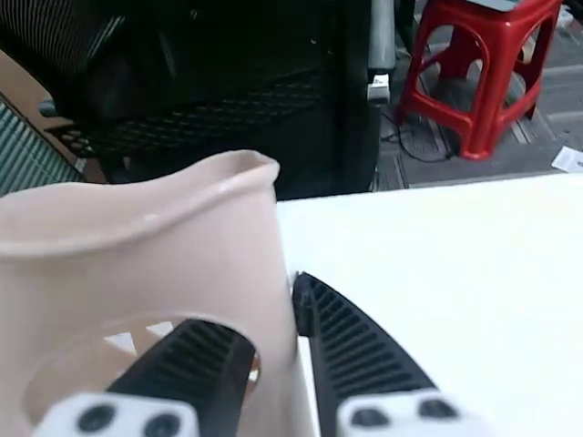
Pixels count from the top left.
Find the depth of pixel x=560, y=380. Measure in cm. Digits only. 19.8
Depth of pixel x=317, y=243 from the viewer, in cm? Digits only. 25.6
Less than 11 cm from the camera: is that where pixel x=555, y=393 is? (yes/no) No.
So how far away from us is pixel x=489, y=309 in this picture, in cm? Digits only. 22.1
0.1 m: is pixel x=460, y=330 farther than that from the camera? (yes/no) Yes.
